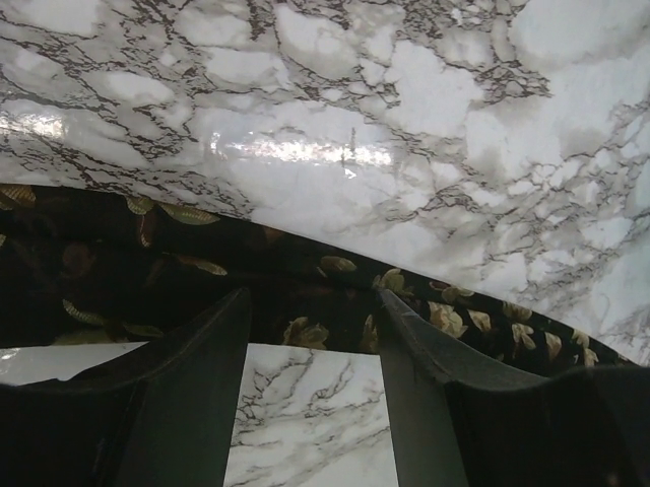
Question: Need depth of the spot at [520, 176] from the camera.
Answer: 24.8 cm.

Question: What is the distance between the camera and the spot at [387, 198]?
Answer: 19.9 cm.

Question: How far from the camera would you say the spot at [132, 249] is?
Answer: 14.3 cm.

Question: How far into the scene is the spot at [349, 152], counting from the camera?
Answer: 18.4 cm.

Question: Tell me how far into the scene the spot at [623, 22] sits, measured from the camera.
Answer: 27.1 cm.

Question: What depth does the camera see the spot at [427, 25] at?
Answer: 19.1 cm.

